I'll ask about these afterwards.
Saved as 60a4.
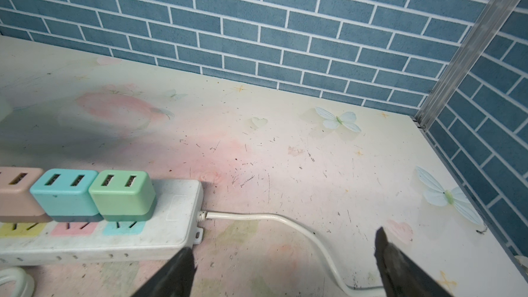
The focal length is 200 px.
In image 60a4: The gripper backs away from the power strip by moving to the right.
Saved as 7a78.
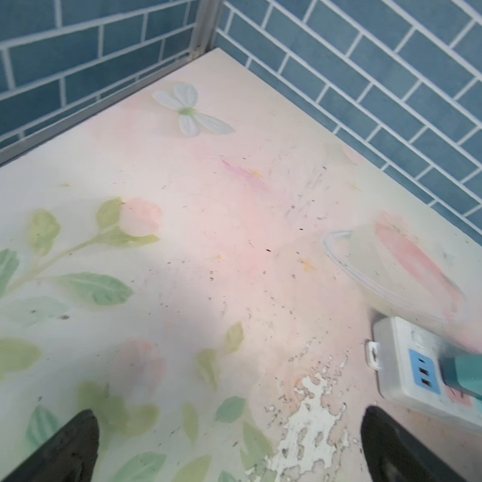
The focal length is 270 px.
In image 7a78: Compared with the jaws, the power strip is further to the right in the image.
